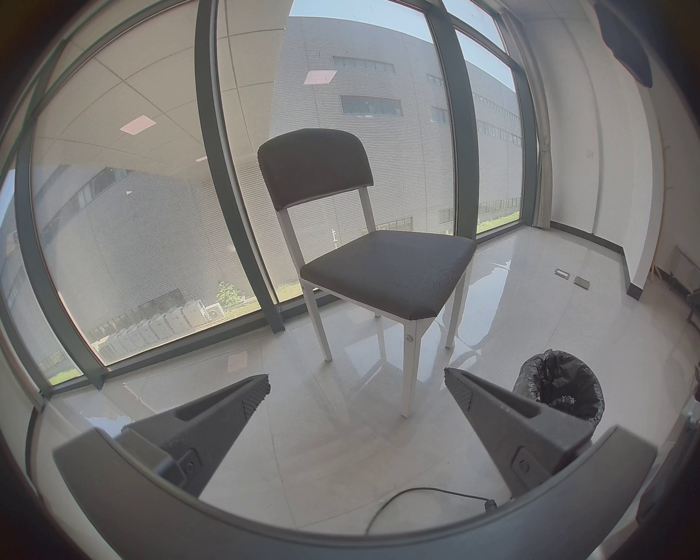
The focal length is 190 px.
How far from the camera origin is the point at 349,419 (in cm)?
51.4

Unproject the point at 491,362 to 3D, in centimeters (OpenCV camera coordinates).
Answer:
(53.3, 31.0, 57.6)

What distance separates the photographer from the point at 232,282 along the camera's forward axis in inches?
34.59

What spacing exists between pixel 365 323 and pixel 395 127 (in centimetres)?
111.4

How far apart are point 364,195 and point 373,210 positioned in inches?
16.10

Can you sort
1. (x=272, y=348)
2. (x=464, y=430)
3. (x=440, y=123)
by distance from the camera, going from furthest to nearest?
1. (x=440, y=123)
2. (x=272, y=348)
3. (x=464, y=430)

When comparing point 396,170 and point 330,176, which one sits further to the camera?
point 396,170

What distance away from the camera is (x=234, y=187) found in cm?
63.4

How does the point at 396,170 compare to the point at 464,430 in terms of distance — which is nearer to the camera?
the point at 464,430

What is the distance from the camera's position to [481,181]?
4.322 feet

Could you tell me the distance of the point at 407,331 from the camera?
31.3 cm

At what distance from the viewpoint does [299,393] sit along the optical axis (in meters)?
0.612

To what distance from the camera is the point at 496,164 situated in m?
1.330

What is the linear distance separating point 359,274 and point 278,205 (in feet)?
0.870

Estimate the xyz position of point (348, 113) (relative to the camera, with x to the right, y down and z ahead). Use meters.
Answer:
(-0.012, -0.861, 0.774)

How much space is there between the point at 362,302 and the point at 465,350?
0.580 metres

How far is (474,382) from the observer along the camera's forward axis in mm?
62

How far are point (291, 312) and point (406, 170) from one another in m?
1.085

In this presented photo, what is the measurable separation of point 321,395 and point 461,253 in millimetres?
624

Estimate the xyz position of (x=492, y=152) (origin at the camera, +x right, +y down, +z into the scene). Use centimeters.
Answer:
(129.1, -116.8, 125.3)

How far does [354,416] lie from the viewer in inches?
20.42

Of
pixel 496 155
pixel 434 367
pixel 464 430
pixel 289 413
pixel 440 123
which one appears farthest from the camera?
pixel 496 155

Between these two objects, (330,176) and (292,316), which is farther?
(292,316)
